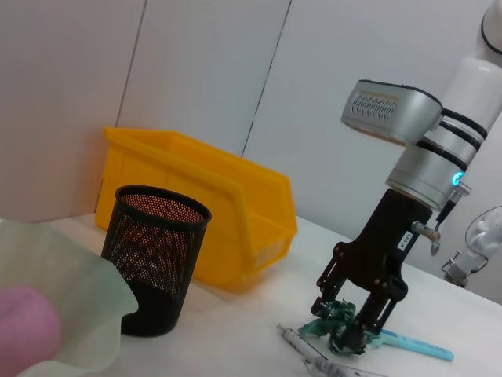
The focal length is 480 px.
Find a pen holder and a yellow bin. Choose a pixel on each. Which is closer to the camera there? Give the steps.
Pen holder: at (158, 224), depth: about 36.8 cm
Yellow bin: at (238, 250), depth: about 48.1 cm
Compare the depths: 36.8 < 48.1
Answer: pen holder
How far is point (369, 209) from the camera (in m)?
0.883
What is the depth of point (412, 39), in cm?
82.6
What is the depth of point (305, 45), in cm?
89.1
